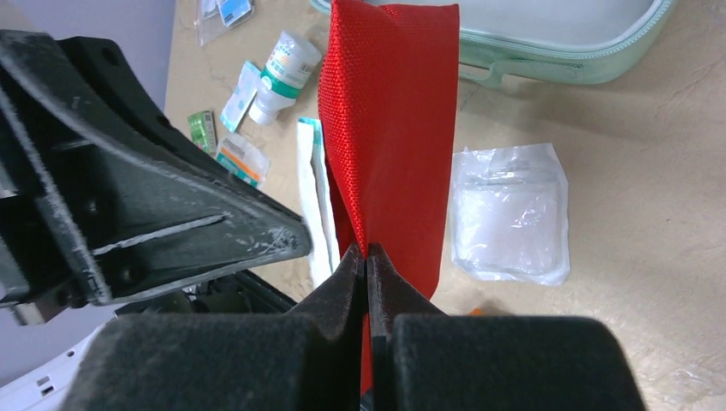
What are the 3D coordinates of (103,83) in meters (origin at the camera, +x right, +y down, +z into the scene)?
(-0.102, -0.049, 0.141)

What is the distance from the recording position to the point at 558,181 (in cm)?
28.3

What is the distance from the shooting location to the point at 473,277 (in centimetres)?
33.0

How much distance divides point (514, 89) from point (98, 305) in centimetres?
30.1

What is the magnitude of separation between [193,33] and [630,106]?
52.8 cm

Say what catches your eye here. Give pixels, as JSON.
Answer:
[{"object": "clear plastic bag", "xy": [509, 210]}, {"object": "green band", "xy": [282, 86]}]

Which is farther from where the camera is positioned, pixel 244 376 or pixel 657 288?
pixel 657 288

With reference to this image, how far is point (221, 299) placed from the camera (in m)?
0.461

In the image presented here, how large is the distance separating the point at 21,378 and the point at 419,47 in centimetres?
42.7

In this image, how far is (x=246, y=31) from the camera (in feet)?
1.495

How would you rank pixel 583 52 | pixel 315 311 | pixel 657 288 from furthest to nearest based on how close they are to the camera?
pixel 657 288
pixel 583 52
pixel 315 311

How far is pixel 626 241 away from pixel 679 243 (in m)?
0.030

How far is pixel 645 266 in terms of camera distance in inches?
10.29

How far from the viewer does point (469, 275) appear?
1.088ft

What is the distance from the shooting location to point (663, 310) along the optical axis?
258 mm

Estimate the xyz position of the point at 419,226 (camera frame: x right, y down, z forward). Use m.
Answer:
(0.022, 0.007, 0.169)

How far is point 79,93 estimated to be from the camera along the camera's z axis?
0.127 m

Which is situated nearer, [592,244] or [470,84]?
[592,244]
